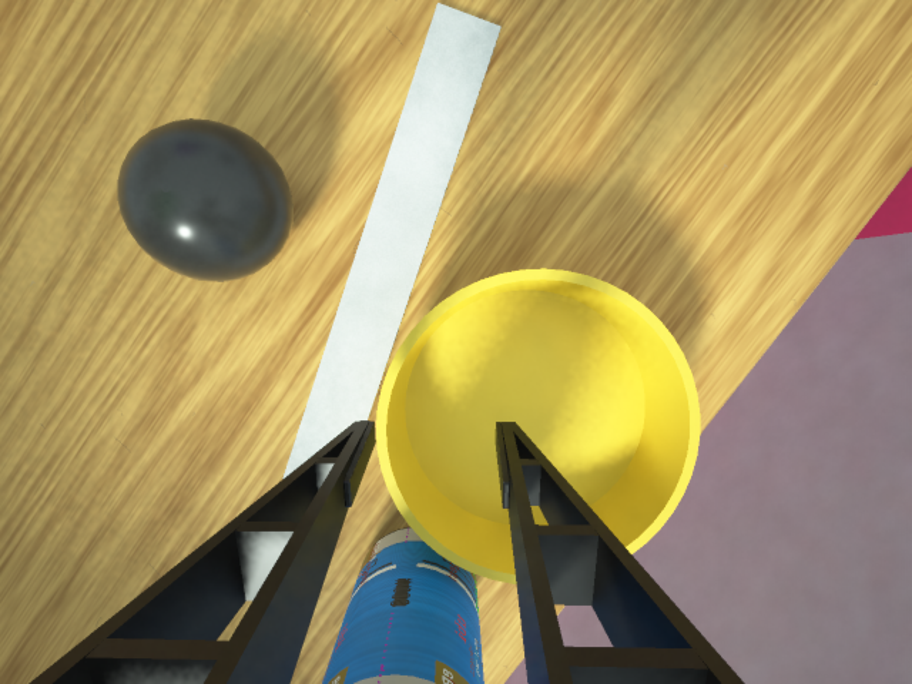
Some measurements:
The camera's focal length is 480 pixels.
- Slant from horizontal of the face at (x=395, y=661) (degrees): 90°
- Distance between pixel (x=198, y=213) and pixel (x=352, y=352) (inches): 3.2 inches
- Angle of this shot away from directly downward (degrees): 6°
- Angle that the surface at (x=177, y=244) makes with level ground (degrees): 37°
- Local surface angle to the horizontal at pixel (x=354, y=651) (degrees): 90°
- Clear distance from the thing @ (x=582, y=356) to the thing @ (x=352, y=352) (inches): 0.3 inches
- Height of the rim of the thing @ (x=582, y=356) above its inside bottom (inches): 1.3 inches
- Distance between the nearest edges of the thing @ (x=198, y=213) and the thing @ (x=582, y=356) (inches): 2.3 inches
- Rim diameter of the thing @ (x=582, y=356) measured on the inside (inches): 4.3 inches
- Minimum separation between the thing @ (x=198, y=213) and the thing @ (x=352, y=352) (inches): 1.1 inches
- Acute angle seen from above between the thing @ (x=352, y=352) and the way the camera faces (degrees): 22°
